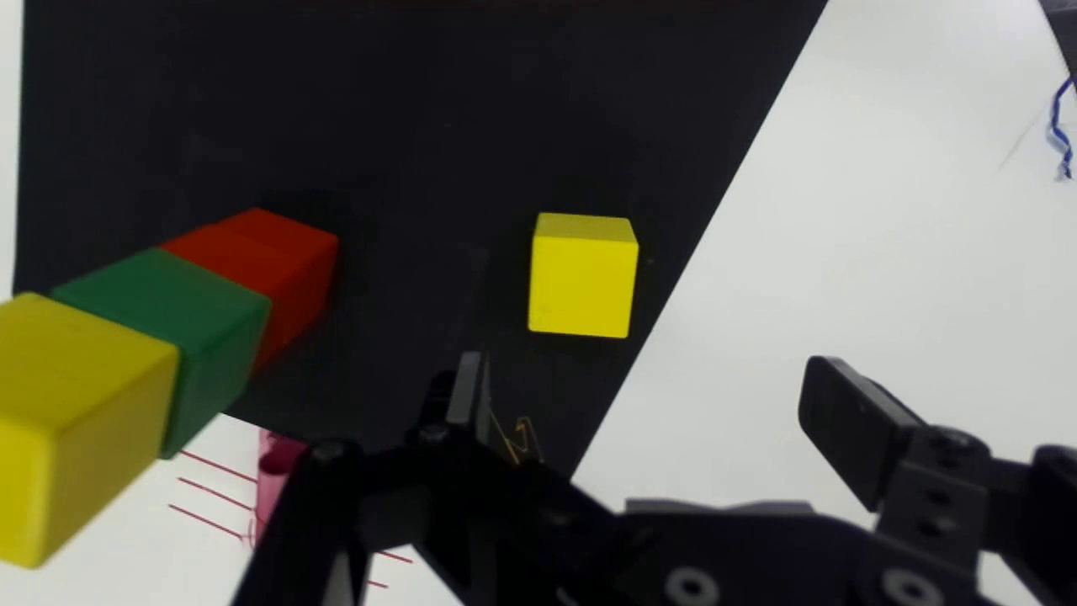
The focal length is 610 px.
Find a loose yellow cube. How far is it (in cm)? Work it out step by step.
Pixel: (583, 282)
Opposite edges: (529, 271), (635, 279)
Span in pixels = √((635 - 529)² + (279 - 271)²) = 106 px
Physical span ≈ 5.0 cm
Distance = focal length · physical span / span in pixels = 610 · 5.0 / 106 = 28.8 cm
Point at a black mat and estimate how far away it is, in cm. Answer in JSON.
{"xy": [420, 110], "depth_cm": 32.2}
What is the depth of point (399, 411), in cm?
39.8
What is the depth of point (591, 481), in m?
0.413
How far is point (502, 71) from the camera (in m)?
0.312
